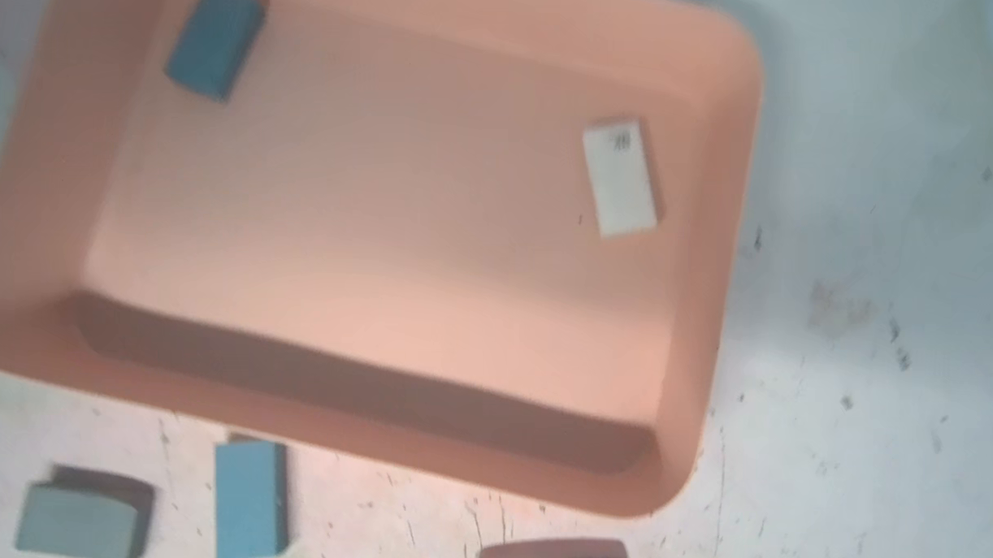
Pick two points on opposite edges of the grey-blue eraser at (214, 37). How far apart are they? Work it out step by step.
Actual span ≈ 3.1 cm
Endpoints: (185, 24), (247, 53)
Apparent span = sqrt((247 - 185)^2 + (53 - 24)^2) = 68 px
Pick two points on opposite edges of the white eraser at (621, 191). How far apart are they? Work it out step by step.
Actual span ≈ 4.9 cm
Endpoints: (609, 124), (629, 231)
Apparent span = sqrt((629 - 609)^2 + (231 - 124)^2) = 109 px
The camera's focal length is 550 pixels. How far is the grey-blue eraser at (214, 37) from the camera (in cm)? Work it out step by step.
Depth = focal length * actual span / apparent span = 550 * 3.1 / 68 = 25.1 cm
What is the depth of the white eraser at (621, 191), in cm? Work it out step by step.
Depth = focal length * actual span / apparent span = 550 * 4.9 / 109 = 24.7 cm
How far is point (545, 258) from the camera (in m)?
0.25
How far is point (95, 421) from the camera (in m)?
0.24
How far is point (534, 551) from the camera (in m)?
0.09
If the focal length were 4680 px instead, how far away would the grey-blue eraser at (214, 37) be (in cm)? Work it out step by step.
Depth = focal length * actual span / apparent span = 4680 * 3.1 / 68 = 213.4 cm
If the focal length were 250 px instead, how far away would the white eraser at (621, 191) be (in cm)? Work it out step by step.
Depth = focal length * actual span / apparent span = 250 * 4.9 / 109 = 11.2 cm
